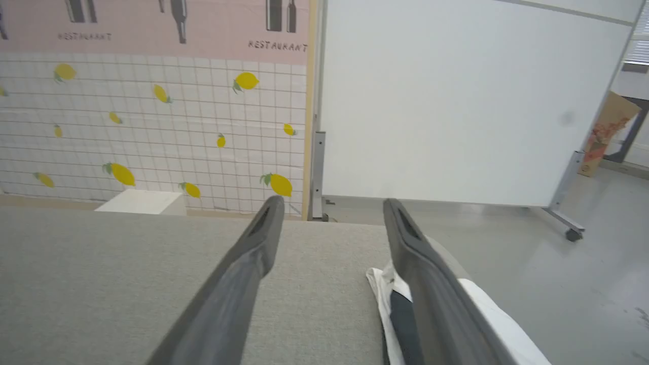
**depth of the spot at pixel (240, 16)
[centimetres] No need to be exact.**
Approx. 68 centimetres.

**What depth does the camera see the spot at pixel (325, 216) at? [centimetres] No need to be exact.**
Approx. 98 centimetres.

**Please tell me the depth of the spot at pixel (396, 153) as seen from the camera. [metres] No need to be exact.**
Approx. 1.01 metres.

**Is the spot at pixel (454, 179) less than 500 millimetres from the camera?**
No.

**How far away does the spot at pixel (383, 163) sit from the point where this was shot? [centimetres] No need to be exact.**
Approx. 103 centimetres.

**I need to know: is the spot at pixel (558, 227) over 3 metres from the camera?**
No.

